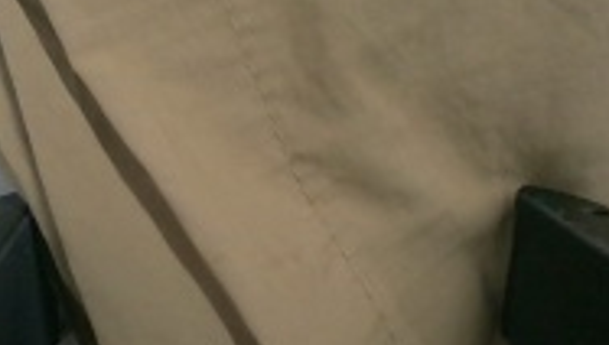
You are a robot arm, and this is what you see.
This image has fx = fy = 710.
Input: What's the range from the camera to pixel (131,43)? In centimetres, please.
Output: 8.6 cm
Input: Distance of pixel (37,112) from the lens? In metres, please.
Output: 0.085 m
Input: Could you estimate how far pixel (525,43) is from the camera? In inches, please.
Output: 4.0 in
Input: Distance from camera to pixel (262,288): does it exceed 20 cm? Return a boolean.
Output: false
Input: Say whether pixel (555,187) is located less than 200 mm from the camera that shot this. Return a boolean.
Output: true
